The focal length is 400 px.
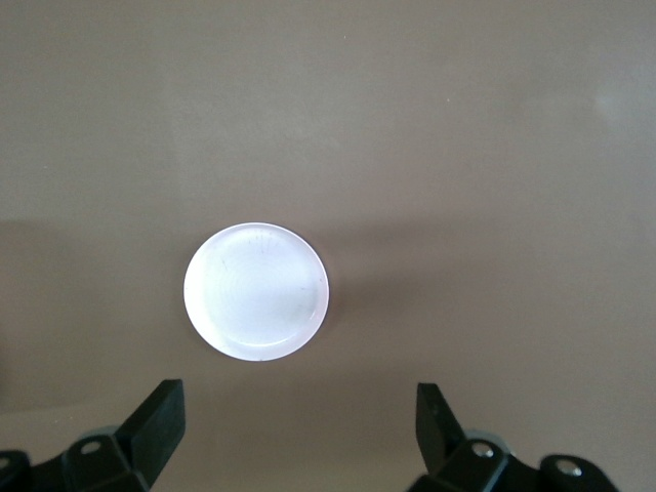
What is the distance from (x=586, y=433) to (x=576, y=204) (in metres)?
0.351

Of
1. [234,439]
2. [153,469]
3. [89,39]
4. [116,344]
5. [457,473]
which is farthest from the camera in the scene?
[234,439]

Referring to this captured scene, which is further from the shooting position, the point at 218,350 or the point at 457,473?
the point at 218,350

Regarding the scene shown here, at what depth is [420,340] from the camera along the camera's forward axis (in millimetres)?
555

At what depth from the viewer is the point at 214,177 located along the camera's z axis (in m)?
0.499

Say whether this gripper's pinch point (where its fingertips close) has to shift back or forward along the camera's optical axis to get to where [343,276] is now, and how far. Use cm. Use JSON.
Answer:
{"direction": "forward", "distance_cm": 36.8}

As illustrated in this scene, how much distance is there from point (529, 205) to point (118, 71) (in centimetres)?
54.8

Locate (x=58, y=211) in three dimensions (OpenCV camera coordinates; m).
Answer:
(-0.341, -0.046, 0.494)

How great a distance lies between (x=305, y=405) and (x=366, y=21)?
51.2 cm

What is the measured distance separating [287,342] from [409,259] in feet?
0.651

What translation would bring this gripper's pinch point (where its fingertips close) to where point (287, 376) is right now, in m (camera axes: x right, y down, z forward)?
(-0.049, 0.120, 0.388)

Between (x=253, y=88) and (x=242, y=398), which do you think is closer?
(x=253, y=88)

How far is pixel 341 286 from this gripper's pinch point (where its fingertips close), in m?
0.372

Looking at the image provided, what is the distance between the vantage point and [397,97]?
1.629ft

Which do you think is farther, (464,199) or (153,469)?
(464,199)

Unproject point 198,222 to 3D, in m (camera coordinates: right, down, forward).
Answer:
(-0.169, -0.032, 0.508)

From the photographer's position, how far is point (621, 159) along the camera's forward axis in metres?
0.528

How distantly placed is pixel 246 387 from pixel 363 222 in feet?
0.919

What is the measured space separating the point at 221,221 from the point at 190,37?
0.223 metres

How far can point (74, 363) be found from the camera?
530 millimetres

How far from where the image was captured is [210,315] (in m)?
0.524

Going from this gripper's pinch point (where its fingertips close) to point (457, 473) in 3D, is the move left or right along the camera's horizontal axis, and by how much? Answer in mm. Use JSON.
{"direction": "right", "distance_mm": 42}

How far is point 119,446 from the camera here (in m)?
0.112

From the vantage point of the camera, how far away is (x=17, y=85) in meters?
0.466

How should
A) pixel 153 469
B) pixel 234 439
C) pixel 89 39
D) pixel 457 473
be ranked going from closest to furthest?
1. pixel 457 473
2. pixel 153 469
3. pixel 89 39
4. pixel 234 439

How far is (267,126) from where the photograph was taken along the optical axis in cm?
49.3

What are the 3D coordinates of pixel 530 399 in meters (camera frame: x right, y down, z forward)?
(0.296, 0.224, 0.582)
